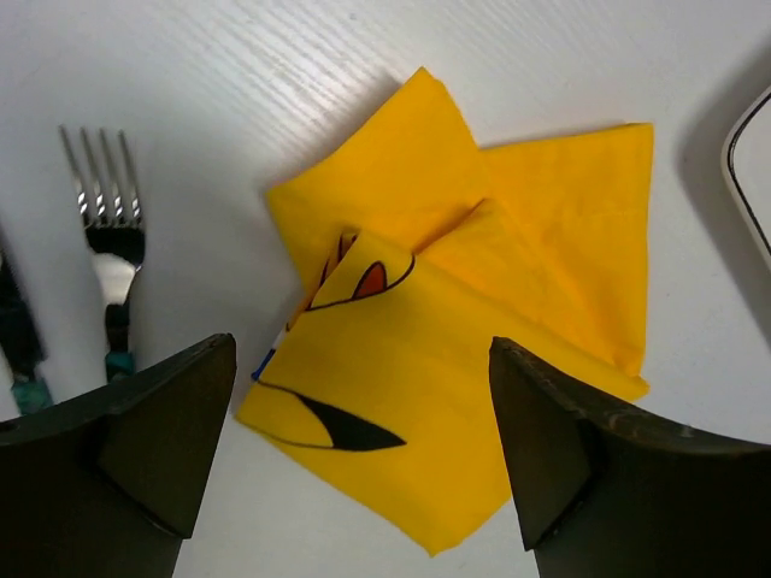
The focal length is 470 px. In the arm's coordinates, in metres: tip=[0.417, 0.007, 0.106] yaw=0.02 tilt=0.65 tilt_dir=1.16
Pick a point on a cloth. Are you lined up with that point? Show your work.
Cloth: pixel (525, 231)
Where the gripper would land if lowered straight down: (323, 294)
Gap right in the image ≈ 0.112 m
Gap up in the image ≈ 0.018 m
Image right, in the arm's axes = (cos(yaw), sin(yaw)) = (cos(0.02), sin(0.02)) = (1.000, 0.020)
Image up, in the arm's axes = (-sin(yaw), cos(yaw)) = (-0.020, 1.000)
Move = gap right × image right + gap up × image up = 0.112 × (1.000, 0.020) + 0.018 × (-0.020, 1.000) = (0.112, 0.020) m
Target = tip + move = (0.417, 0.007) + (0.112, 0.020) = (0.529, 0.027) m
Length of the move = √(0.112² + 0.020²) = 0.114 m
Lined up (within 0.02 m)? 0.114 ≥ 0.02, so no
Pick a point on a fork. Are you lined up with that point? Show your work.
Fork: pixel (111, 211)
Where the gripper would land if lowered straight down: (323, 294)
Gap right in the image ≈ -0.083 m
Gap up in the image ≈ 0.036 m
Image right, in the arm's axes = (cos(yaw), sin(yaw)) = (cos(0.02), sin(0.02)) = (1.000, 0.020)
Image up, in the arm's axes = (-sin(yaw), cos(yaw)) = (-0.020, 1.000)
Move = gap right × image right + gap up × image up = -0.083 × (1.000, 0.020) + 0.036 × (-0.020, 1.000) = (-0.084, 0.034) m
Target = tip + move = (0.417, 0.007) + (-0.084, 0.034) = (0.333, 0.041) m
Length of the move = √((-0.084)² + 0.034²) = 0.091 m
Lined up (within 0.02 m)? 0.091 ≥ 0.02, so no
